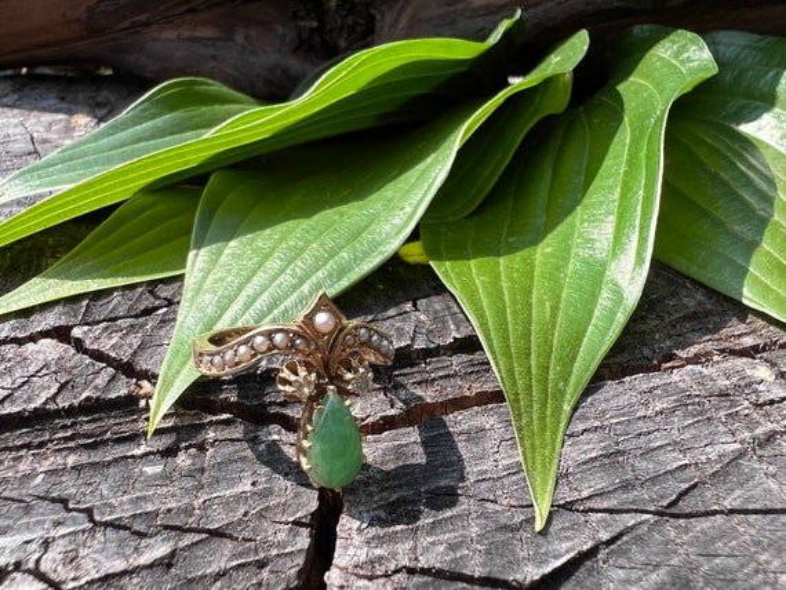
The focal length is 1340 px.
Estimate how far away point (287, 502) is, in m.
0.14
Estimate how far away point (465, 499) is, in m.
0.14
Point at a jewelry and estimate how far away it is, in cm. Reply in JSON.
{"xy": [309, 378], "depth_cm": 14.5}
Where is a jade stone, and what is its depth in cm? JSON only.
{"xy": [334, 444], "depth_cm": 13.3}
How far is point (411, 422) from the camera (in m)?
0.15
